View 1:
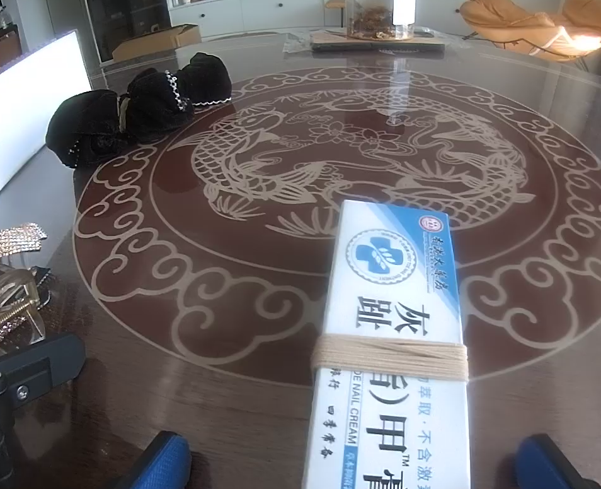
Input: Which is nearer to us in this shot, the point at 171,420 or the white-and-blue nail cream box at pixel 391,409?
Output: the white-and-blue nail cream box at pixel 391,409
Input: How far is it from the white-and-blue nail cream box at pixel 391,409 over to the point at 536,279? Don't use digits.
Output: one hundred five millimetres
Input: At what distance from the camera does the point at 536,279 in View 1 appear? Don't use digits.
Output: one hundred forty-eight millimetres
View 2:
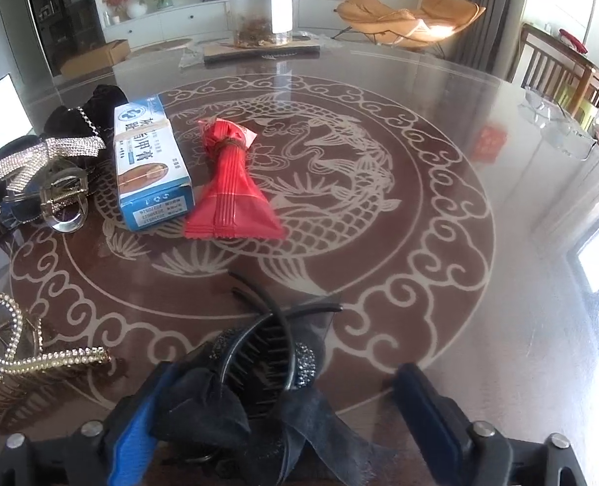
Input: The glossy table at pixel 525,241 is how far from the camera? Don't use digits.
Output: one hundred seventy-one millimetres
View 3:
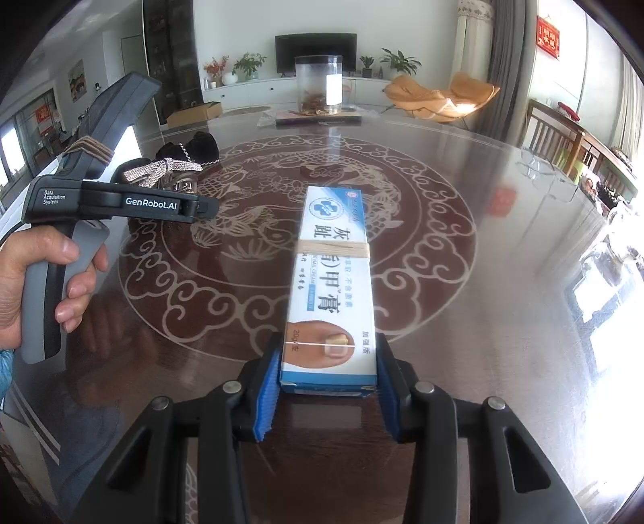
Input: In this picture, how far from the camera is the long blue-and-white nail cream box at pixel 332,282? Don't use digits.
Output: one hundred twenty-five millimetres
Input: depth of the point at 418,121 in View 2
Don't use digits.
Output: two hundred fifty-three millimetres
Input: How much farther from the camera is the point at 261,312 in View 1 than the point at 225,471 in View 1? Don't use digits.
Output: forty-five millimetres
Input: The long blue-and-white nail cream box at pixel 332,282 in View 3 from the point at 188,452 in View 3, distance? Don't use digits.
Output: one hundred twenty-one millimetres
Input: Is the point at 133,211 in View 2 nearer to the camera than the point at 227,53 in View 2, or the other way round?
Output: the point at 133,211 in View 2
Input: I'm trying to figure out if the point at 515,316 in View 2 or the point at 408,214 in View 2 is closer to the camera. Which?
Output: the point at 515,316 in View 2
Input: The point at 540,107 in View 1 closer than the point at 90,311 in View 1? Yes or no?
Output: no
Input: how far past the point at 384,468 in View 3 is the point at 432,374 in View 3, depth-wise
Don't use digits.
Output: thirty-one millimetres
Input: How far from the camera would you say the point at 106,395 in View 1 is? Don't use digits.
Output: one hundred twenty-eight millimetres
